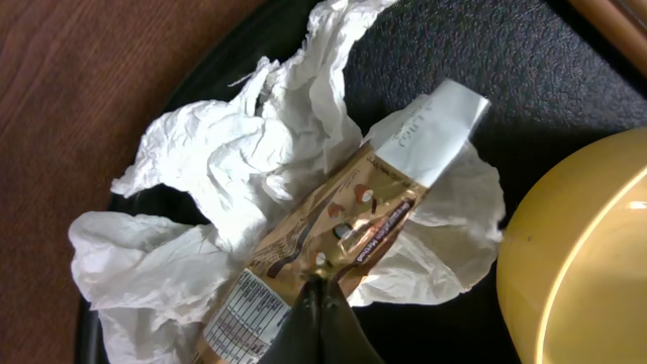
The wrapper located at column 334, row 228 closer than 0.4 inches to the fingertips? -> no
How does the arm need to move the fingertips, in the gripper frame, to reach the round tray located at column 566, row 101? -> 3.4 inches right, 1.9 inches up, 1.8 inches forward
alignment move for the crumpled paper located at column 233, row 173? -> 1.0 inches left, 1.3 inches up
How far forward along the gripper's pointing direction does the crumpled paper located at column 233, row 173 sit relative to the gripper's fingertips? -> about 0.7 inches
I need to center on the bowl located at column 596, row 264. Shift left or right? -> right
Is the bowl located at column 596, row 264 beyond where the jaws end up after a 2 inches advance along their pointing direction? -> no
